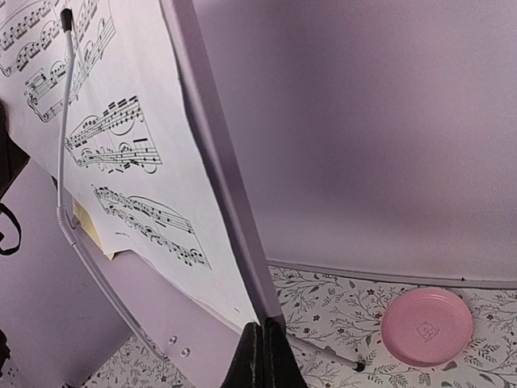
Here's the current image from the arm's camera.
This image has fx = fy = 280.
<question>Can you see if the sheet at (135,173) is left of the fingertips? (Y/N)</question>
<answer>Y</answer>
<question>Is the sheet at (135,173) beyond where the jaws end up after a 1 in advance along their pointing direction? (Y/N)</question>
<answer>Y</answer>
